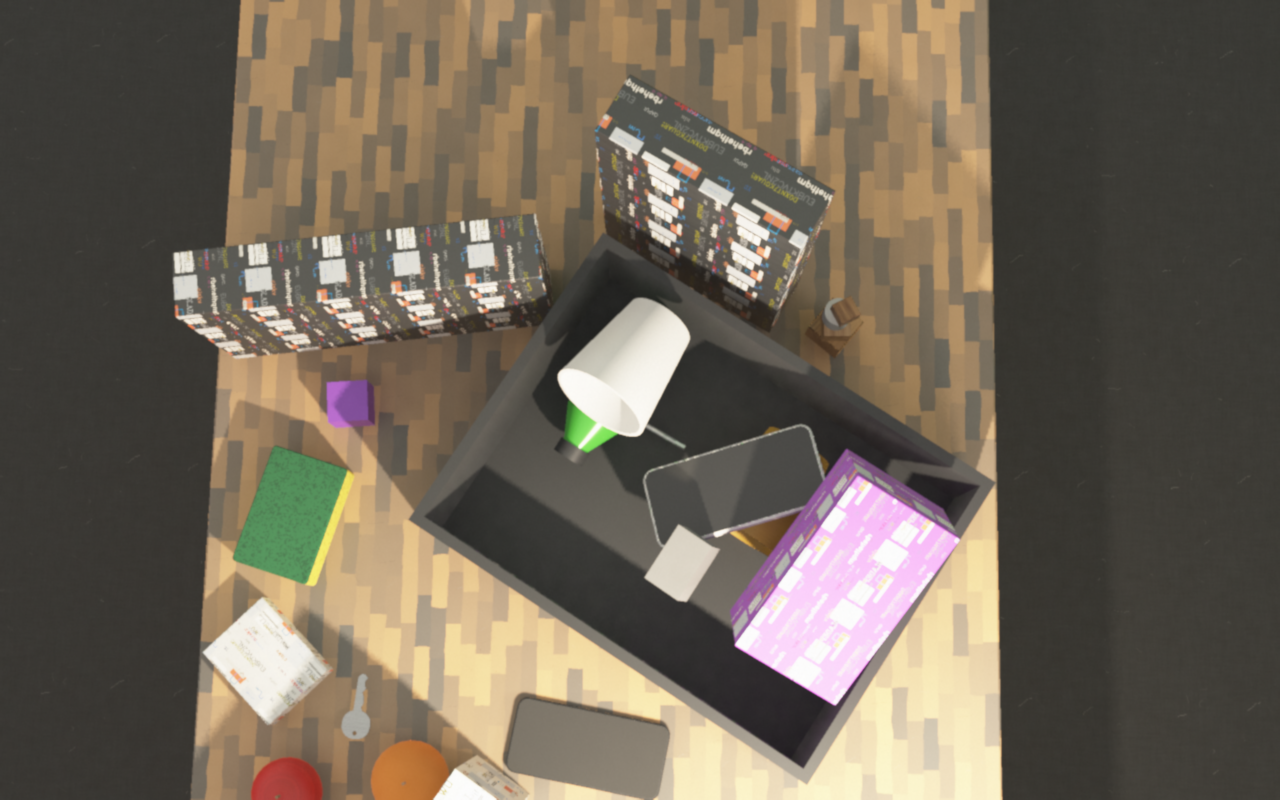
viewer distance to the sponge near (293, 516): 1.40 m
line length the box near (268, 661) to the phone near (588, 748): 0.30 m
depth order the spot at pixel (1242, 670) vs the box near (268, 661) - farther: The spot at pixel (1242, 670)
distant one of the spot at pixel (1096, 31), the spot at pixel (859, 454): The spot at pixel (1096, 31)
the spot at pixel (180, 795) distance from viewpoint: 2.25 m
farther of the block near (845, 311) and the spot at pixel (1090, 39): The spot at pixel (1090, 39)
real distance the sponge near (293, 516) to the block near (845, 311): 0.53 m
